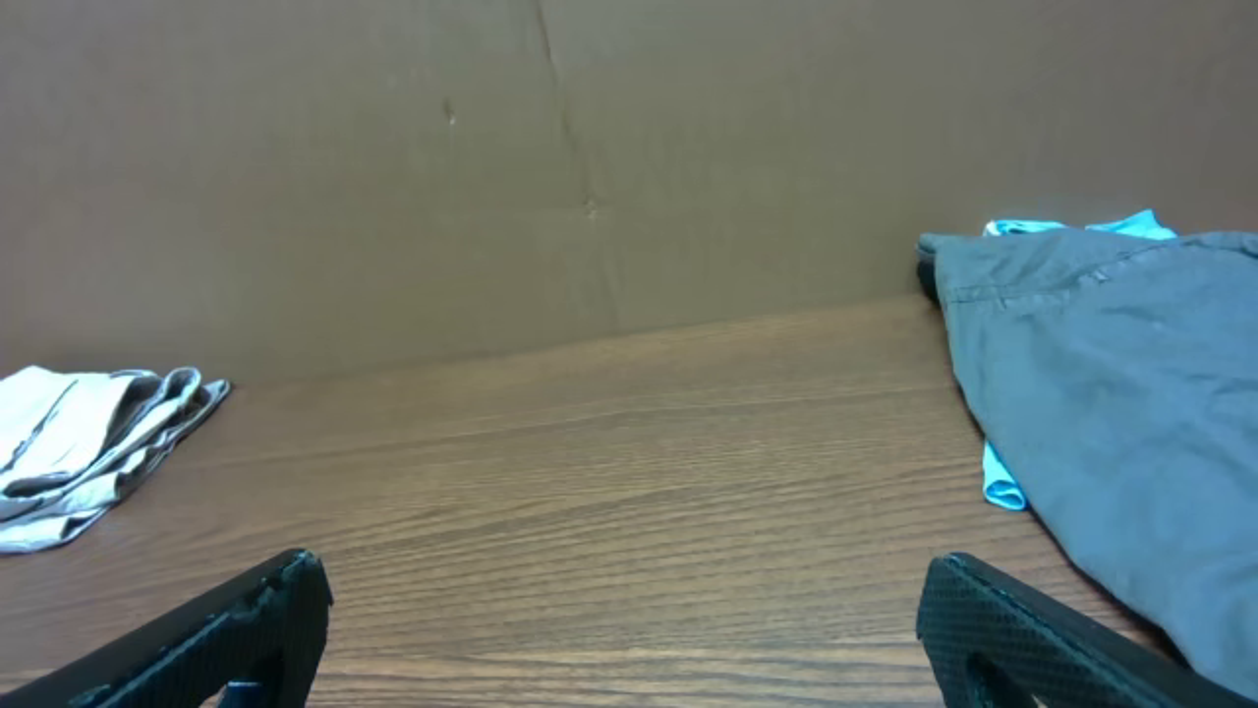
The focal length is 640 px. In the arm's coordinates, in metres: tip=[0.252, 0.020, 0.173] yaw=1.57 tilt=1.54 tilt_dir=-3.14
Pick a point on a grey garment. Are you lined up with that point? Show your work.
Grey garment: pixel (1103, 321)
Going straight down, the gripper lands: below the image
Gap right in the image ~ 0.280 m
Gap up in the image ~ 0.299 m
Image right, in the arm's axes = (cos(yaw), sin(yaw)) = (cos(1.57), sin(1.57)) = (0.001, 1.000)
Image up, in the arm's axes = (-sin(yaw), cos(yaw)) = (-1.000, 0.001)
Move = gap right * image right + gap up * image up = 0.280 * (0.001, 1.000) + 0.299 * (-1.000, 0.001) = (-0.299, 0.280) m
Goal = tip + move = (0.252, 0.020) + (-0.299, 0.280) = (-0.047, 0.300) m
Distance to move = sqrt((-0.299)**2 + 0.280**2) = 0.410 m
Lined up (within 0.02 m)? 0.410 >= 0.02, so no
